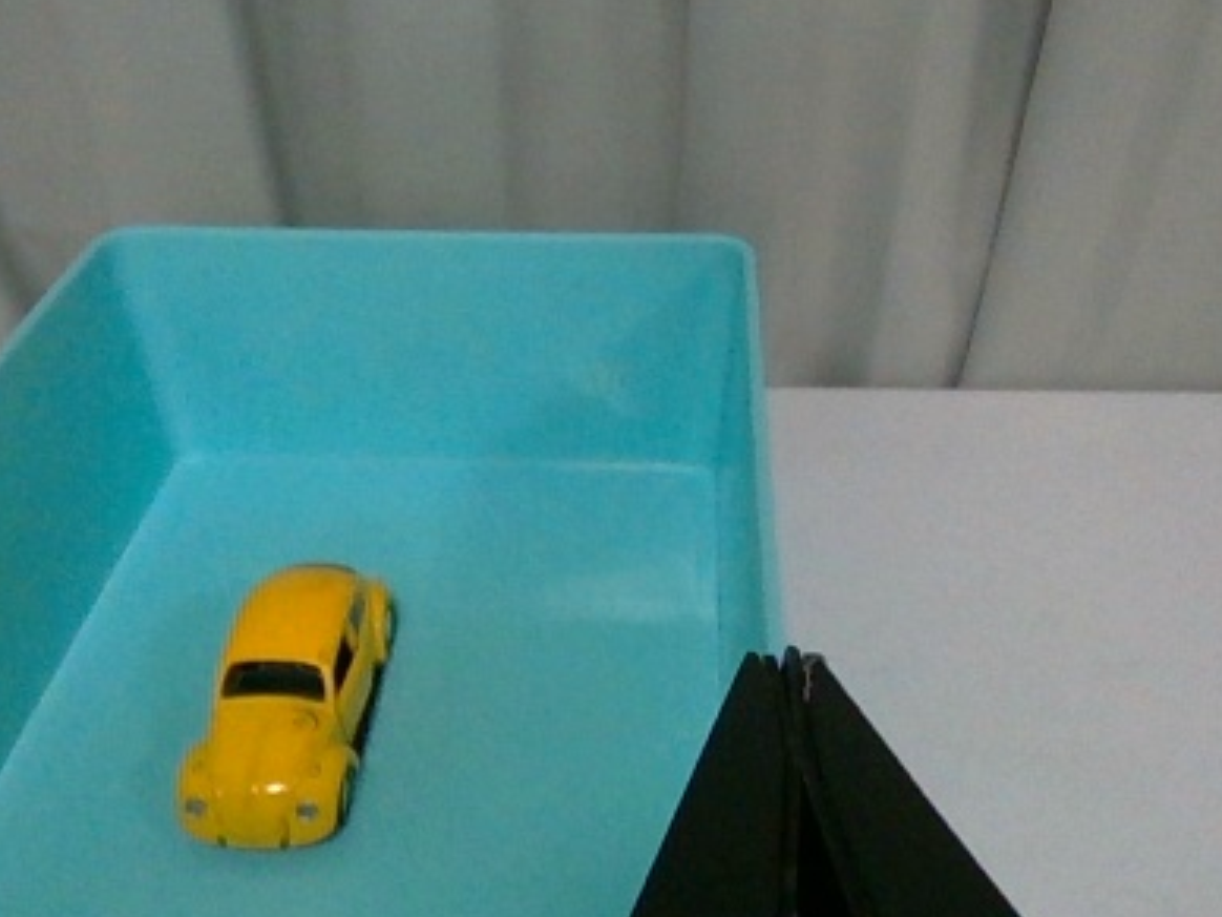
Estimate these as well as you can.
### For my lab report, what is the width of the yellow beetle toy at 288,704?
4.4cm

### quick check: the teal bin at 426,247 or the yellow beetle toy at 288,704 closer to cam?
The yellow beetle toy

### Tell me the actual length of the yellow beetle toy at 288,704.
8.8cm

